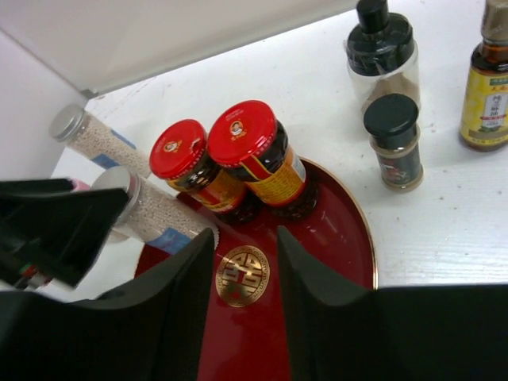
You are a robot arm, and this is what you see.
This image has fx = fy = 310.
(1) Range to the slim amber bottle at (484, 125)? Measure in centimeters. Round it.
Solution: Roughly 26 centimetres.
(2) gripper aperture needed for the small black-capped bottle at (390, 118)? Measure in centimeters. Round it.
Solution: Close to 4 centimetres.
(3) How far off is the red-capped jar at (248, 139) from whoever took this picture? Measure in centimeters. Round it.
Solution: I'd estimate 25 centimetres.
